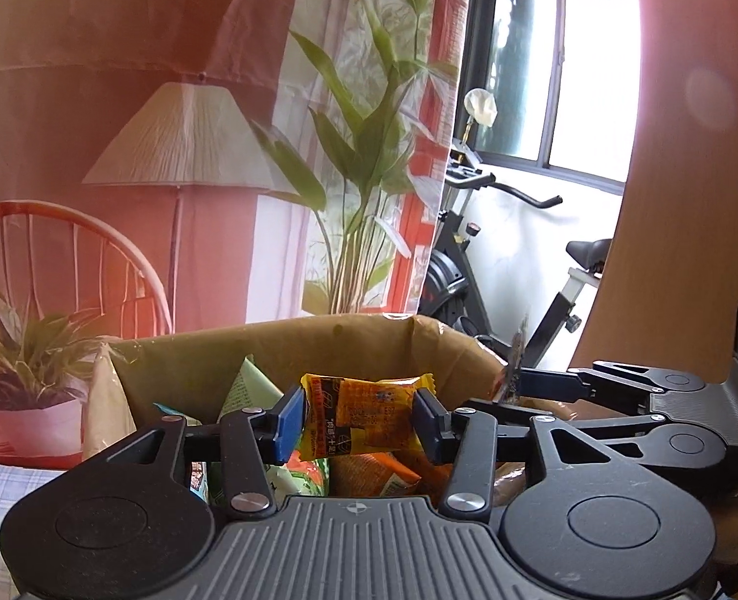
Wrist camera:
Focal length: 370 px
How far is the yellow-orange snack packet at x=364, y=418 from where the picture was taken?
Approximately 13.3 centimetres

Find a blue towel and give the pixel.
No blue towel in this image

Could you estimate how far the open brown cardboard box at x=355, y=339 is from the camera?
Approximately 33.6 centimetres

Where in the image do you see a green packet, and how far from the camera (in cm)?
x=244, y=388, 25.5 centimetres

